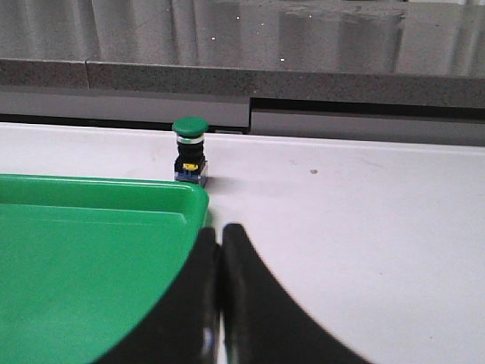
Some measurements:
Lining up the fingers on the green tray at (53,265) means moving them 0.143 m to the left and 0.160 m down.
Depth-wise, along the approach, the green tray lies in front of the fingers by 0.217 m.
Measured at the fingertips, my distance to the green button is 0.342 m.
